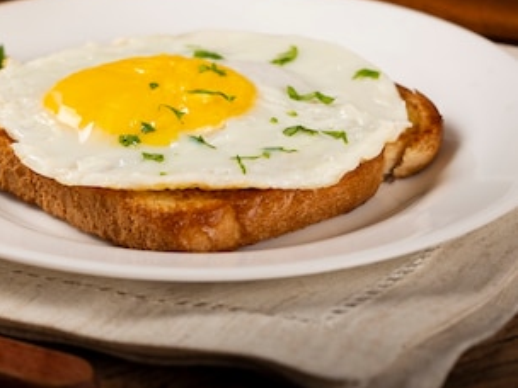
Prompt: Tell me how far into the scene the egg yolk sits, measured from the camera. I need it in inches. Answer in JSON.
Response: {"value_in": 23.5}

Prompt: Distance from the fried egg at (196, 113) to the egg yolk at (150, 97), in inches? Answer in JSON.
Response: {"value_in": 0.5}

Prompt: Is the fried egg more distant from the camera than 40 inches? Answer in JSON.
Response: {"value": false}

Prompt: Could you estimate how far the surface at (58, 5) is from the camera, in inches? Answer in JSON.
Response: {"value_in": 27.2}

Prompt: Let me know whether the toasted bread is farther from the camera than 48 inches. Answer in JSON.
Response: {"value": false}

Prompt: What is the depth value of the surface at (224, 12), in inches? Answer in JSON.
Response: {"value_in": 26.8}

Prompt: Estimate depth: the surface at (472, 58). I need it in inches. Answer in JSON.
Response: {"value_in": 25.1}

